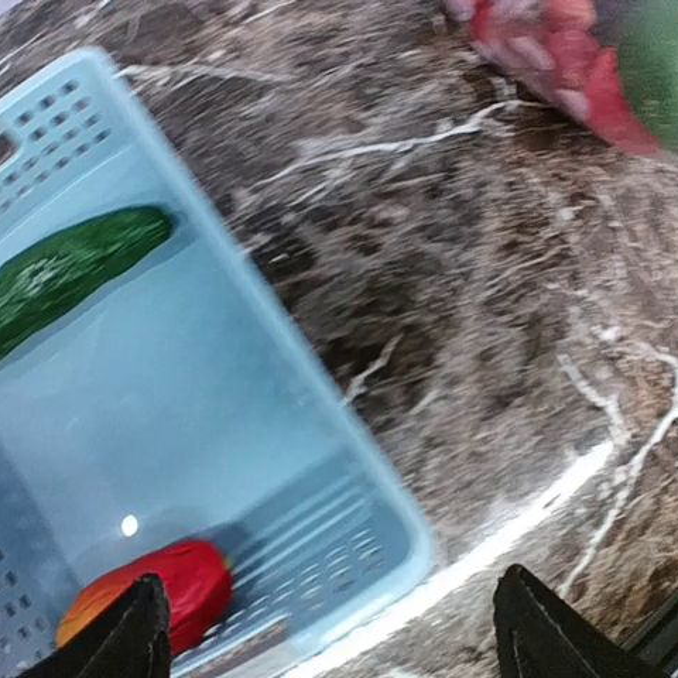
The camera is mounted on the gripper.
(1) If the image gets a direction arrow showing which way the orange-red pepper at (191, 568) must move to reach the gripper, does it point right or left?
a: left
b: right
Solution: b: right
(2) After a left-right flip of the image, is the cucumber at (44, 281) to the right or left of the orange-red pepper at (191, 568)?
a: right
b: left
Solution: a: right
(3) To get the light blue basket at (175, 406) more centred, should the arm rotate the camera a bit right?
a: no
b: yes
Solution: a: no
